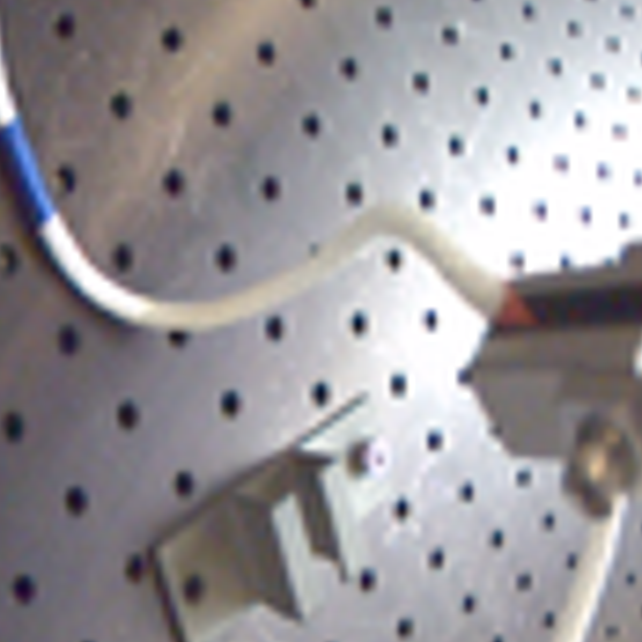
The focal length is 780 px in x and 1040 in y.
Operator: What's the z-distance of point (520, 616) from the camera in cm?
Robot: 32.4 cm
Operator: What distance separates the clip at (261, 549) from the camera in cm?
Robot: 23.3 cm
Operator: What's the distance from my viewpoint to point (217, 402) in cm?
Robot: 24.3 cm
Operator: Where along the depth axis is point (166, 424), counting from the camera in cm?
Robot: 23.2 cm
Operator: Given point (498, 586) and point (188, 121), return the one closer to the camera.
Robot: point (188, 121)
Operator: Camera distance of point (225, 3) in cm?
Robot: 24.6 cm
